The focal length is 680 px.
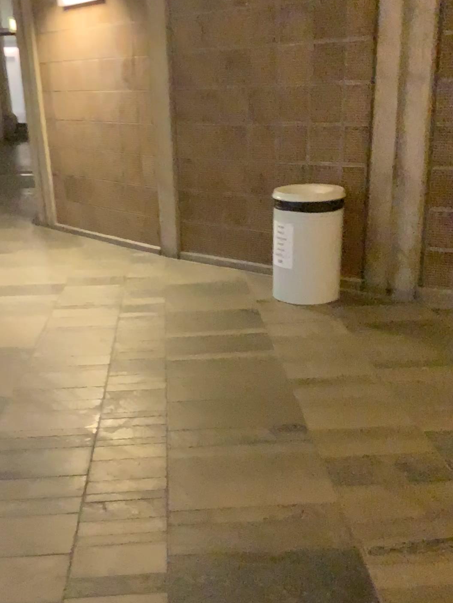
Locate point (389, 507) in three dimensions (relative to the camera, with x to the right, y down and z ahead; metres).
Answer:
(0.56, 0.71, 2.34)

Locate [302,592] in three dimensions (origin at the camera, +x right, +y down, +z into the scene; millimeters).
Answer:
(219, 839, 1947)

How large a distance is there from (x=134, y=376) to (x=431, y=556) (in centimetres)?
178

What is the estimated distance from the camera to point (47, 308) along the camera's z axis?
448cm

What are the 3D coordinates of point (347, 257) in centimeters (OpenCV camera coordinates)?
(84, -31, 482)

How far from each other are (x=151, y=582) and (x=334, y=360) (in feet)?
6.12

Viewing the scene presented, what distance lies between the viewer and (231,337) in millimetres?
3935

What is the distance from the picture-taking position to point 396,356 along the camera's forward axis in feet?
11.9

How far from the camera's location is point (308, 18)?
14.9 ft

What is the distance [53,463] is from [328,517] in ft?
3.56

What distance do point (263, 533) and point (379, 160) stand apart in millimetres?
2917

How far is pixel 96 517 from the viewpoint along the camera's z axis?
7.55ft

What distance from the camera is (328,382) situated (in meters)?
3.33

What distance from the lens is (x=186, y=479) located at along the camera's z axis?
2.52 metres

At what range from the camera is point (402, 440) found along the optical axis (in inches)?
110

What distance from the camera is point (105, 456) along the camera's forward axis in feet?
8.82

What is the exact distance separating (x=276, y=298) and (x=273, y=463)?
2.04 m

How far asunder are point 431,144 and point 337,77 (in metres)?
0.76
